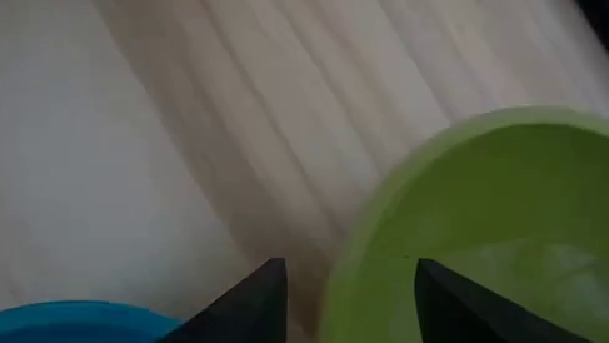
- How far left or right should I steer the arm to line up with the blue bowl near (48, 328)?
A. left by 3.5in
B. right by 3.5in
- A
